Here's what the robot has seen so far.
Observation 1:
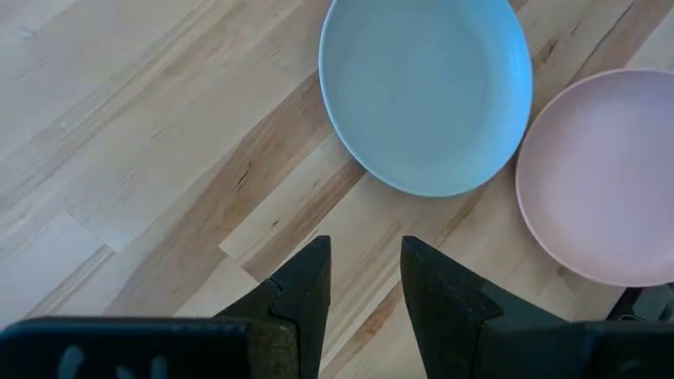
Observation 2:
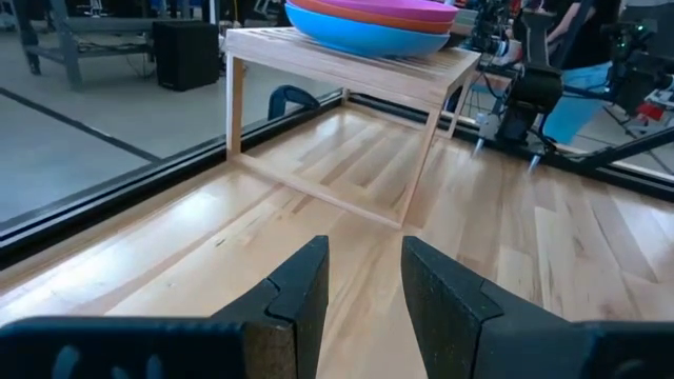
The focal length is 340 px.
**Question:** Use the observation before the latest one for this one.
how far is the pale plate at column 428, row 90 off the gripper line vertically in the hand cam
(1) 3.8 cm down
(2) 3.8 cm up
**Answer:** 2

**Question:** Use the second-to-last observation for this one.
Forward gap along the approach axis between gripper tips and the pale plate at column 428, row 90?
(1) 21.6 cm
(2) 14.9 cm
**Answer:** 1

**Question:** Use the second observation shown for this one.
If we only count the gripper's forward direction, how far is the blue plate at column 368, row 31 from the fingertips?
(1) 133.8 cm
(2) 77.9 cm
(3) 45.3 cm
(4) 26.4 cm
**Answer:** 4

